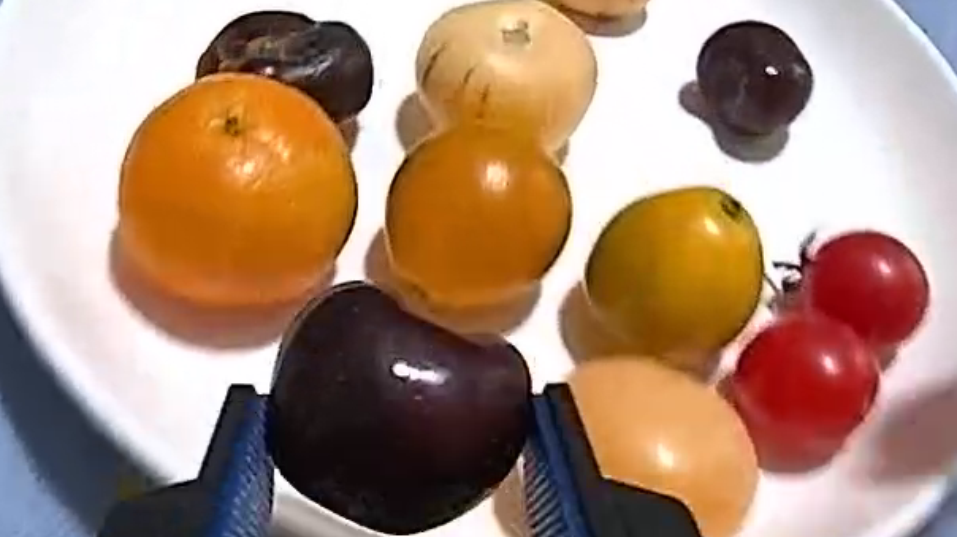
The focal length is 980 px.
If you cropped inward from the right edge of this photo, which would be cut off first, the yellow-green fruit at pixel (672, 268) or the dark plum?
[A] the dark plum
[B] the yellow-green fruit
B

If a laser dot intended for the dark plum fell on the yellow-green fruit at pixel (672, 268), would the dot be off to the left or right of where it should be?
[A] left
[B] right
B

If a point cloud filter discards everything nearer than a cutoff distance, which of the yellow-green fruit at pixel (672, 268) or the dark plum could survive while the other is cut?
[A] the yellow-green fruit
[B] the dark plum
A

